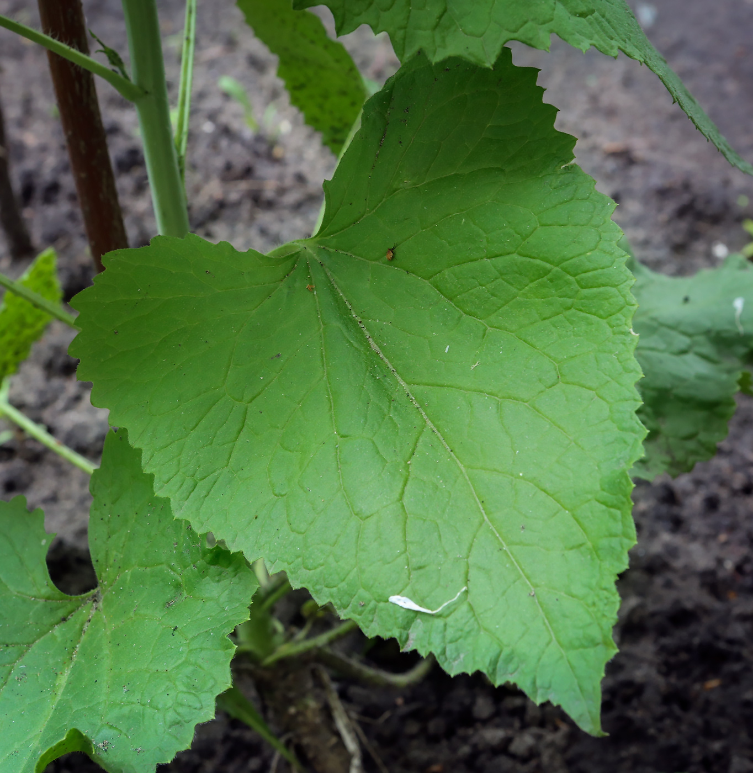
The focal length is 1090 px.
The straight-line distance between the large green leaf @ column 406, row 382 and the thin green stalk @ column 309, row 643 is 0.14 m.
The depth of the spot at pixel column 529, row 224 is 0.31 m.
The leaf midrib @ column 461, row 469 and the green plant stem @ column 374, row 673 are 0.18 m apart.
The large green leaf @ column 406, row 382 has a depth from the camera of 0.31 m.
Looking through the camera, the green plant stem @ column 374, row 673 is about 0.45 m away.
